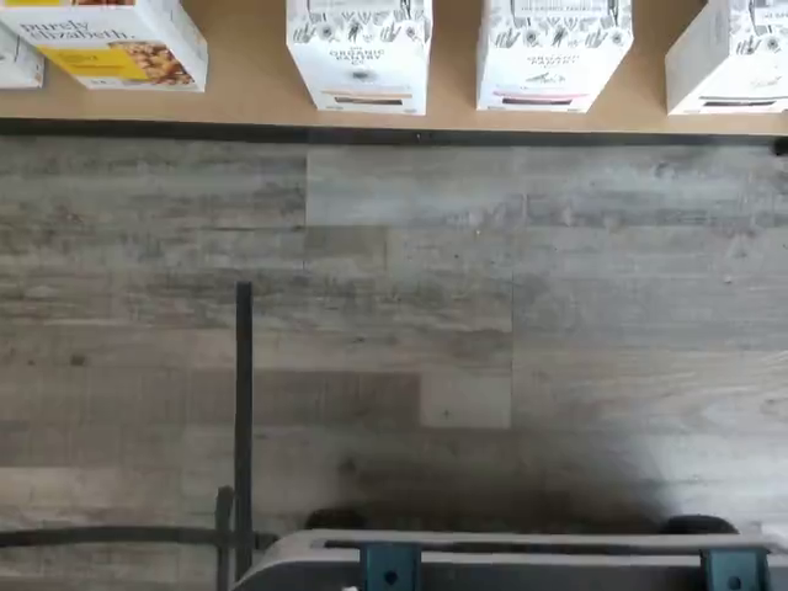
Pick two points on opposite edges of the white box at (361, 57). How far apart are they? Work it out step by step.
Physical size ≈ 12.2 cm
Edge pixels: (292, 57), (429, 57)
Apparent size = 429 - 292 = 137 px
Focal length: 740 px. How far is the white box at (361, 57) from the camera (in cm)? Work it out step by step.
Depth = focal length * physical size / apparent size = 740 * 12.2 / 137 = 65.9 cm
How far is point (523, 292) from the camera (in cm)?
86.6
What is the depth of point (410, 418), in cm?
86.2
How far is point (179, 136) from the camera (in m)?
0.881
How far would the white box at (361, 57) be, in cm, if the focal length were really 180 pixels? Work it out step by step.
Depth = focal length * physical size / apparent size = 180 * 12.2 / 137 = 16.0 cm
